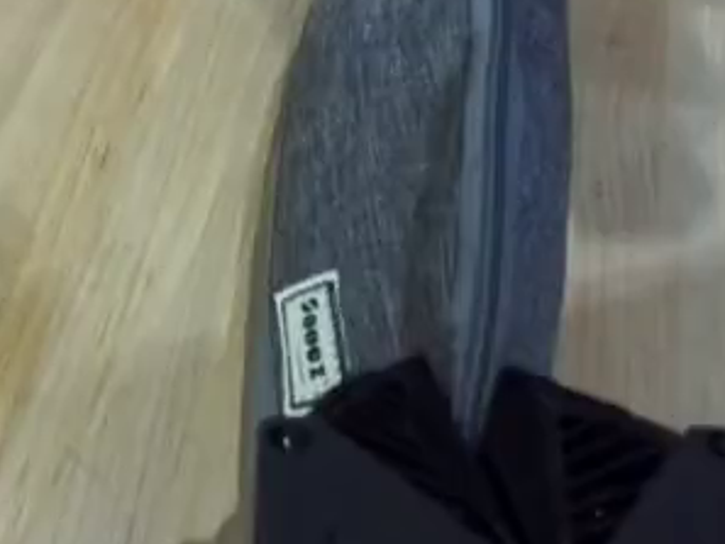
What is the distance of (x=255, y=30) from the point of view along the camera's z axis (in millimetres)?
339

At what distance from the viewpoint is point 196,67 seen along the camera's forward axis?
1.061 feet

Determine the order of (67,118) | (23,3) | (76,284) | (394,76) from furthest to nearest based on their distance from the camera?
(23,3), (67,118), (76,284), (394,76)

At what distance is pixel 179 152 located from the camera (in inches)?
11.92

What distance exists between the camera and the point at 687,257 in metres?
0.329

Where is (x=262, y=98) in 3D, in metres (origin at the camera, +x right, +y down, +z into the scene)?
(-0.037, -0.063, 0.323)

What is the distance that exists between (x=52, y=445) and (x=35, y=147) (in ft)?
0.349

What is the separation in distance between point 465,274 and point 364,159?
46 mm

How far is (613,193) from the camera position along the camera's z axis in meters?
0.336

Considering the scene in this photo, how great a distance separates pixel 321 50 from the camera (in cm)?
26.9

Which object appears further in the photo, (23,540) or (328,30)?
(328,30)

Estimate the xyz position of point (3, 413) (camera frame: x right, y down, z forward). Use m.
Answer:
(-0.103, 0.041, 0.243)

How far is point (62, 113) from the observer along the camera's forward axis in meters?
0.300

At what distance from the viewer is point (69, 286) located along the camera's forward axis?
26.8 centimetres

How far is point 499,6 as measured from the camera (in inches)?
9.42

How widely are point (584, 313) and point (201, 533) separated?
0.482 feet

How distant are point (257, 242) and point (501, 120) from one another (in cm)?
10.2

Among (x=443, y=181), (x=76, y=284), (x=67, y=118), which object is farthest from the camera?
(x=67, y=118)

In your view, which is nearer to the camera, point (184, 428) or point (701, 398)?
point (184, 428)

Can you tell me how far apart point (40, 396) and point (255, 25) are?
167 mm

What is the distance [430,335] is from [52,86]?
0.175 meters

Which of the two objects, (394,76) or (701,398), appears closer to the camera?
(394,76)

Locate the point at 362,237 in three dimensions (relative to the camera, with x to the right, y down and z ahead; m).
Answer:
(0.000, -0.009, 0.227)
